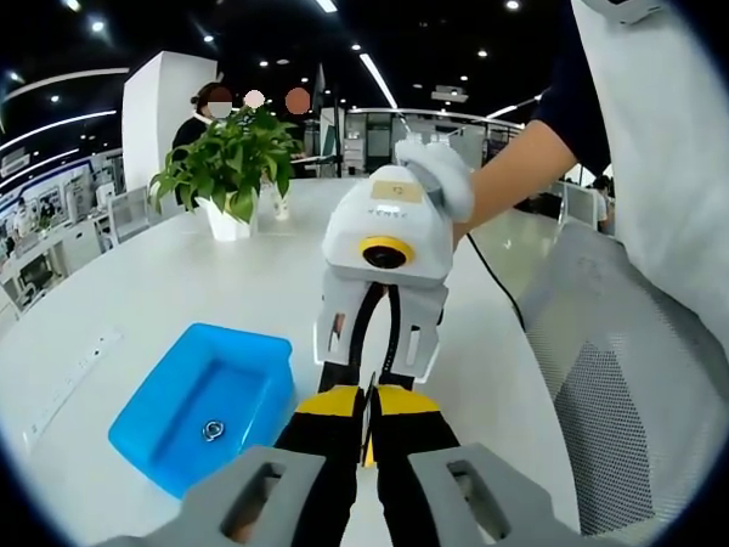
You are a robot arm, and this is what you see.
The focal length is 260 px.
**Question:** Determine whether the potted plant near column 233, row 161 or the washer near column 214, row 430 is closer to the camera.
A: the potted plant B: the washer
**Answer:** B: the washer

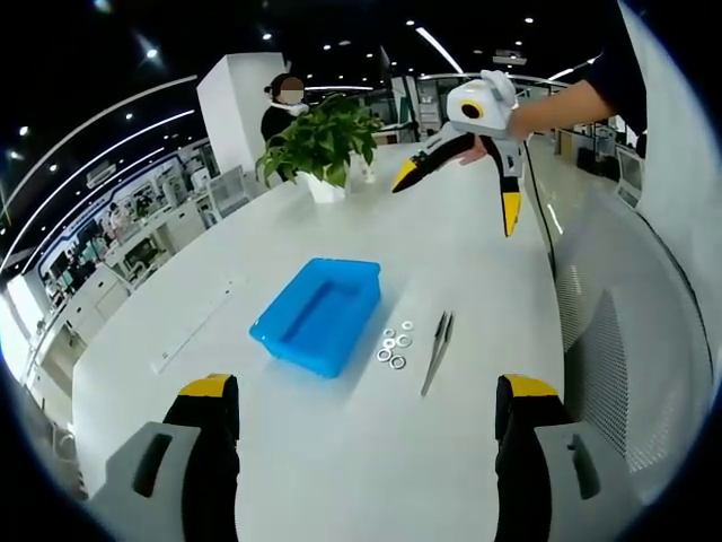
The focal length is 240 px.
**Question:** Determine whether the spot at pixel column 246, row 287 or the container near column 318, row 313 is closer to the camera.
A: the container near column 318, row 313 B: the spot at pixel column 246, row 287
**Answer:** A: the container near column 318, row 313

